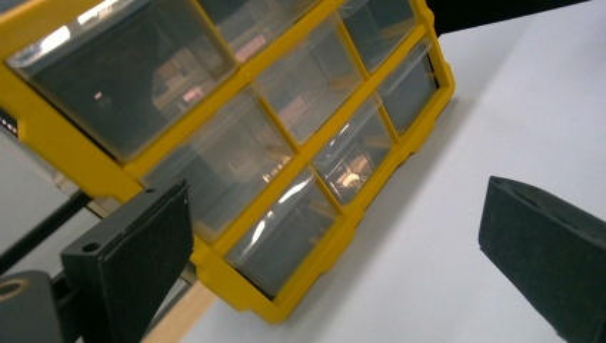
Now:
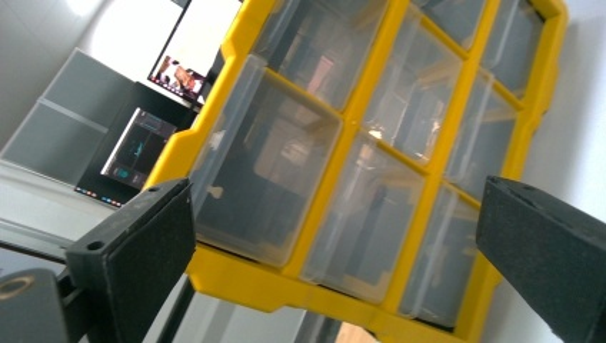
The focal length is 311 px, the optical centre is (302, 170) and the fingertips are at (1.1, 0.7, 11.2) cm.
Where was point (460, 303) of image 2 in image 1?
[286, 281]
